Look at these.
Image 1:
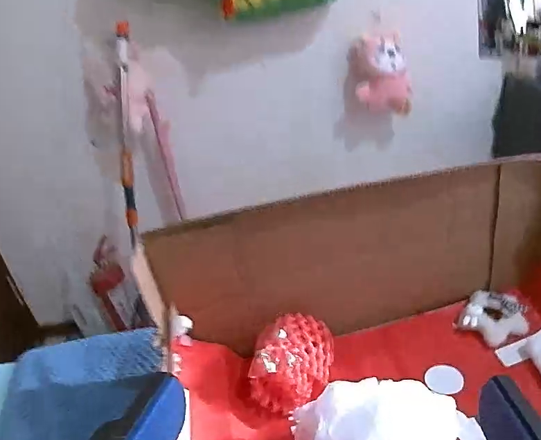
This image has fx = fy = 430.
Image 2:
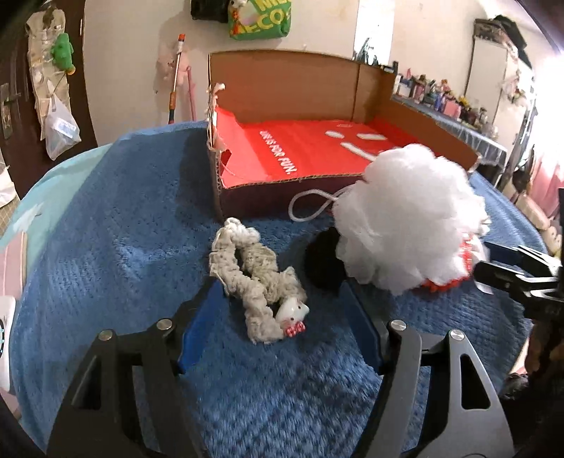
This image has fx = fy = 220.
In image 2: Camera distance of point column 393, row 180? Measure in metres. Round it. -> 0.1
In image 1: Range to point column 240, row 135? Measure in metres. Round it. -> 1.3
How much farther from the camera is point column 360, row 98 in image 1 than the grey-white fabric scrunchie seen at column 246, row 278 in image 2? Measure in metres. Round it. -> 1.0
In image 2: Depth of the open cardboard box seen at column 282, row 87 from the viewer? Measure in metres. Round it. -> 0.3
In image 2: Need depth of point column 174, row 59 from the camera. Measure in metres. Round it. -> 0.8
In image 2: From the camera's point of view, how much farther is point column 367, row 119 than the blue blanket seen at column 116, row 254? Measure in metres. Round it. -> 0.3
